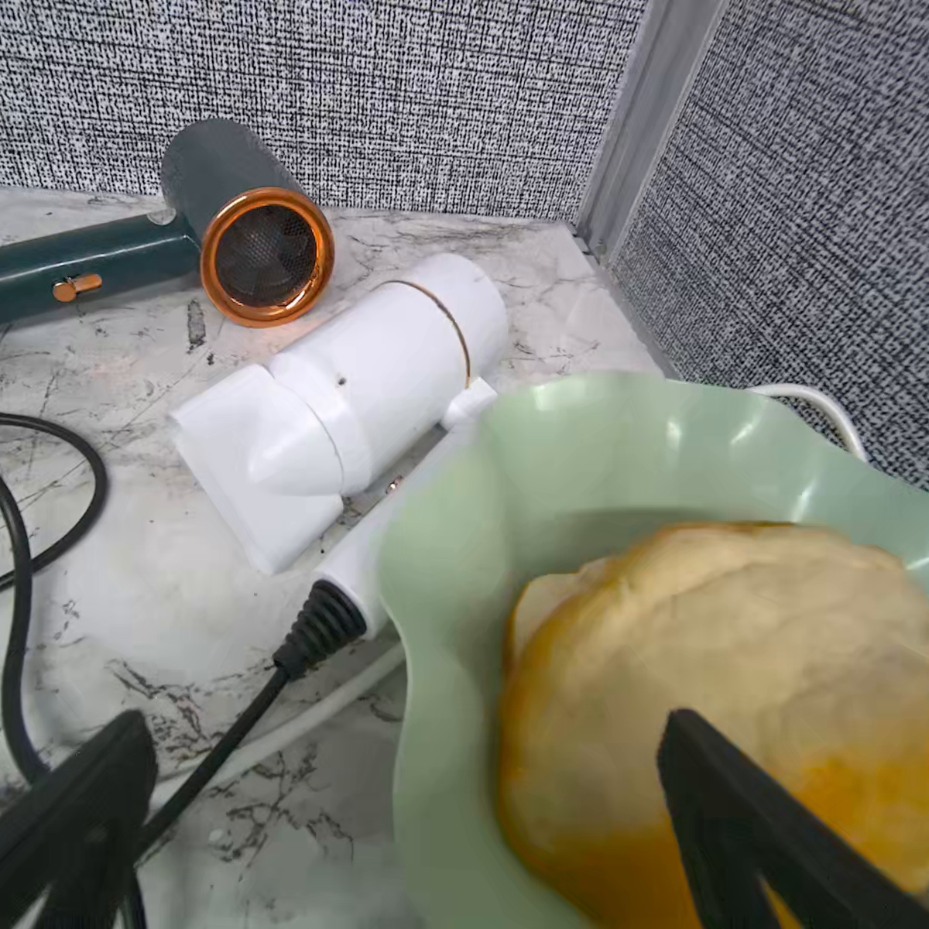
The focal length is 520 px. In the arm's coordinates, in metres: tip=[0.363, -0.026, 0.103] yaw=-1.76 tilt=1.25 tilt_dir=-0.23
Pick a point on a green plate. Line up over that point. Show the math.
Green plate: pixel (573, 452)
Spot straight below the gripper: (395, 799)
Offset right in the picture ≈ 0.074 m
Offset up in the picture ≈ 0.125 m
Picture right, in the arm's axes = (cos(yaw), sin(yaw)) = (cos(-1.76), sin(-1.76)) = (-0.188, -0.982)
Picture up, in the arm's axes = (-sin(yaw), cos(yaw)) = (0.982, -0.188)
Move = offset right · picture right + offset up · picture up = 0.074 · (-0.188, -0.982) + 0.125 · (0.982, -0.188) = (0.109, -0.096) m
New position = tip + move = (0.363, -0.026) + (0.109, -0.096) = (0.472, -0.122) m
Distance to move = √(0.109² + (-0.096)²) = 0.145 m
Lined up already (within 0.02 m)? 0.145 ≥ 0.02, so no
